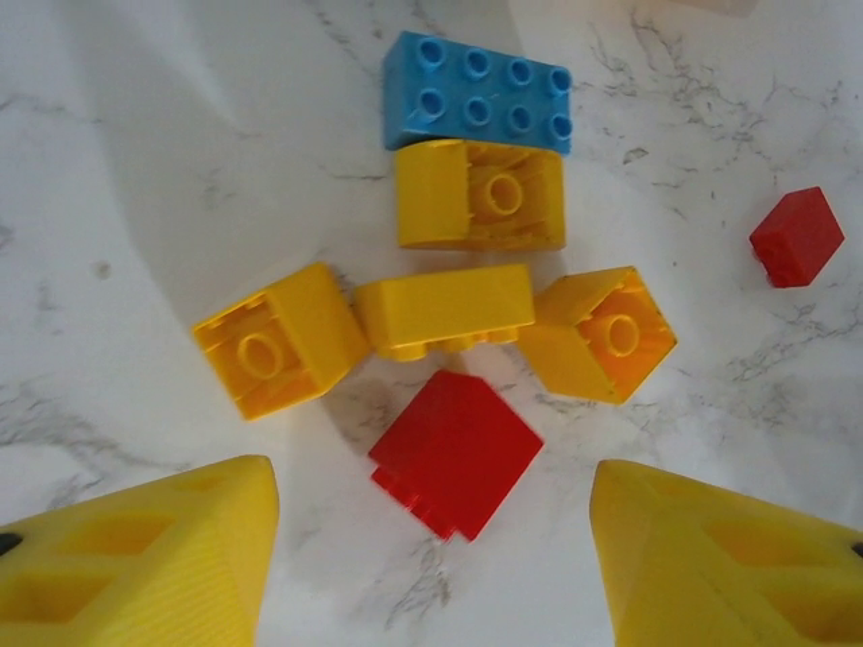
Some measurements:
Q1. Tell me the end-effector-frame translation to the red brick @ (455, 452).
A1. right 0.6 centimeters; down 3.5 centimeters; forward 4.5 centimeters

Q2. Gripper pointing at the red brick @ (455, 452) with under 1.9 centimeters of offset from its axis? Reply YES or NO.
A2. NO

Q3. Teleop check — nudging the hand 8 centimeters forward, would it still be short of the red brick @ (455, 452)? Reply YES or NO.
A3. NO

